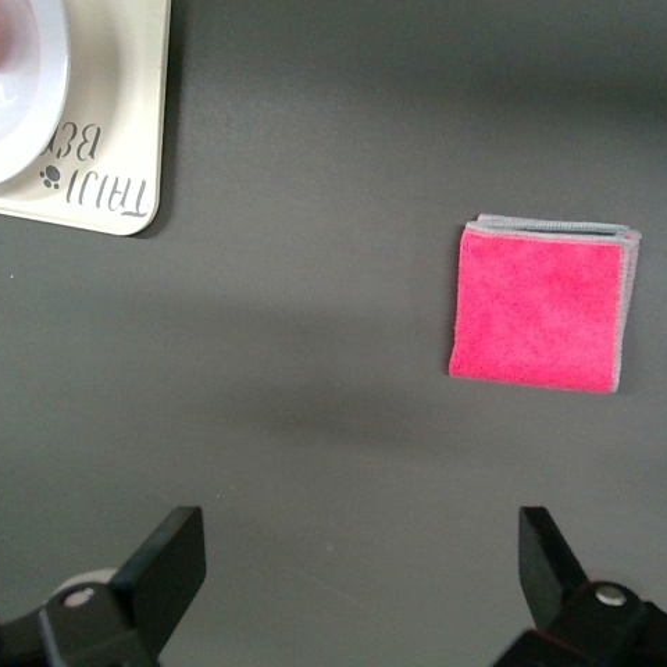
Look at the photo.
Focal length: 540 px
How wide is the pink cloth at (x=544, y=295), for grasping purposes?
12.0 centimeters.
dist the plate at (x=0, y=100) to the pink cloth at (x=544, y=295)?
48.1 centimeters.
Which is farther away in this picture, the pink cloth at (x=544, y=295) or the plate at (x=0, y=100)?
The plate.
